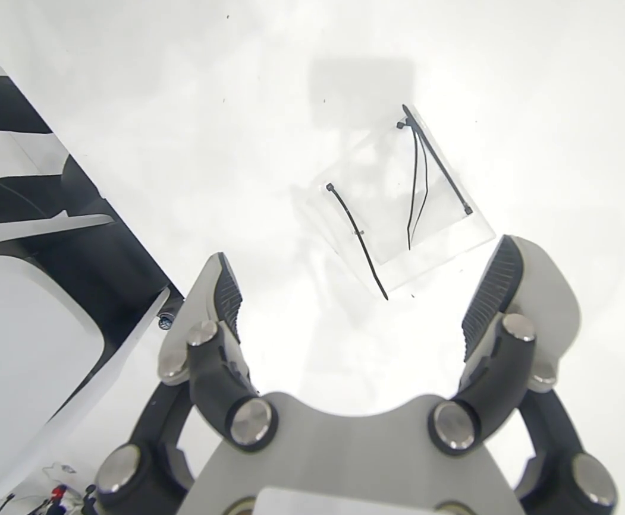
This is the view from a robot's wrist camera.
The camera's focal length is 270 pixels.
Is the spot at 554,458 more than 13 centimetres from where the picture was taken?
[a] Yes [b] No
b

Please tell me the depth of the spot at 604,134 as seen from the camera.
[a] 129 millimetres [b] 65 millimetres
a

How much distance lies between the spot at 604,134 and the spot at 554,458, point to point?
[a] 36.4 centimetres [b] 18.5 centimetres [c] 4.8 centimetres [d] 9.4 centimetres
b

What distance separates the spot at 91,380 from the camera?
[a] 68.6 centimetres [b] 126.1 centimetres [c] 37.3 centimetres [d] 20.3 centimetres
c

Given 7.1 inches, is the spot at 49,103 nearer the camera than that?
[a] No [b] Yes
a

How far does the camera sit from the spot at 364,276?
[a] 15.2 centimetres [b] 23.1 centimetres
b

